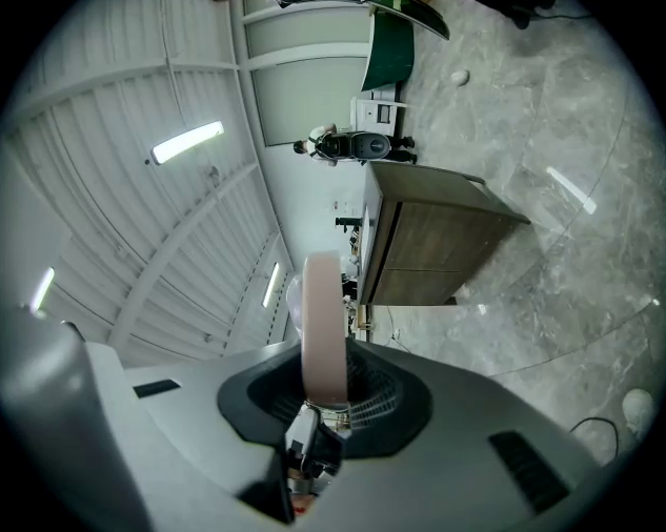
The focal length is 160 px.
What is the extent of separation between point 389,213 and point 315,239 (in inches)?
170.20

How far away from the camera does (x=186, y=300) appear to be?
5.684ft

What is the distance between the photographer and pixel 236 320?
2.902 metres

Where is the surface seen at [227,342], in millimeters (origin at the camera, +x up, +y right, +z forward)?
(-1507, -2068, 2632)

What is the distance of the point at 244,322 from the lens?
294.9 centimetres

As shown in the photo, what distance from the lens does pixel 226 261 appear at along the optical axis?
2650mm

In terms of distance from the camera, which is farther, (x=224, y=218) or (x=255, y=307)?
(x=255, y=307)

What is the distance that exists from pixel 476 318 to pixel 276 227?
4.613 m

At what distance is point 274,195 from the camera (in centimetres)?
367.1

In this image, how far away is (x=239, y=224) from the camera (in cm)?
294.5

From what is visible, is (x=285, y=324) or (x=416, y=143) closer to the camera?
(x=416, y=143)

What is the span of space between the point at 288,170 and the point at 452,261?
143.39 inches

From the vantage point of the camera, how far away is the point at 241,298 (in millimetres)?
3159

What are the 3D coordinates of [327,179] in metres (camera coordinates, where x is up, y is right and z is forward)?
(1.940, -0.116, 3.296)

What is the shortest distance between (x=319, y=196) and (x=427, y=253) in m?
3.472

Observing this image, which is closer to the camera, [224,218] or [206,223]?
[206,223]

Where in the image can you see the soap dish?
[323,326]

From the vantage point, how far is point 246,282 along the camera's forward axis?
3.358 metres
